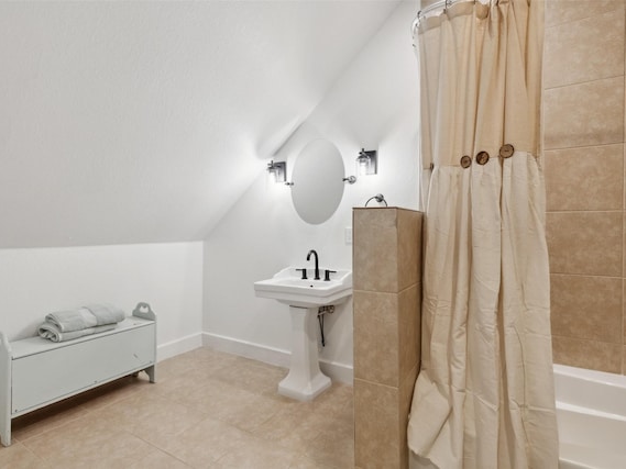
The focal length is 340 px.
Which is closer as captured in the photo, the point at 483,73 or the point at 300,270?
the point at 483,73

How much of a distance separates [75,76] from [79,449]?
185 cm

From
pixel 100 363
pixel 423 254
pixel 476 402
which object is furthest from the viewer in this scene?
pixel 100 363

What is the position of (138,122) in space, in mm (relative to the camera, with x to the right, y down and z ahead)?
(-966, -622, 1903)

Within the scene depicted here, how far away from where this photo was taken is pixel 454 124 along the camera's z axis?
136 centimetres

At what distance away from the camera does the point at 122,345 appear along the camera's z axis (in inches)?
93.1

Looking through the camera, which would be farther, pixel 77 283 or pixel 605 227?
pixel 77 283

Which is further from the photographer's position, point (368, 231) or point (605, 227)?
point (605, 227)

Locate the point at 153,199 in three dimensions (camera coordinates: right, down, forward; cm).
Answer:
(-115, -25, 248)

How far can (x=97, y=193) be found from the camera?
2161mm

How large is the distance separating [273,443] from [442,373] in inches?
40.6

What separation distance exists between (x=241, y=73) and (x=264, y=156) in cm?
86

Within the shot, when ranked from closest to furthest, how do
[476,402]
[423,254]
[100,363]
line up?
[476,402] < [423,254] < [100,363]

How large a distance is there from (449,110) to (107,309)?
2429 millimetres

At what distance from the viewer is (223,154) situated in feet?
8.27

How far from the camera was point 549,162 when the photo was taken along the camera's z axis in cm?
177

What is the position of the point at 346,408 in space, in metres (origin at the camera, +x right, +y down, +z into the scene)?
(0.22, 1.12, 2.16)

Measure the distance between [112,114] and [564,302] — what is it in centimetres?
259

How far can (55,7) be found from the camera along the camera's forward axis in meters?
1.35

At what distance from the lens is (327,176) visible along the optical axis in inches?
103

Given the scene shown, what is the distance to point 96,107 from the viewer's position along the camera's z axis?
172 centimetres

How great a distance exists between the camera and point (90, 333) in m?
2.21

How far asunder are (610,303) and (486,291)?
0.94 meters
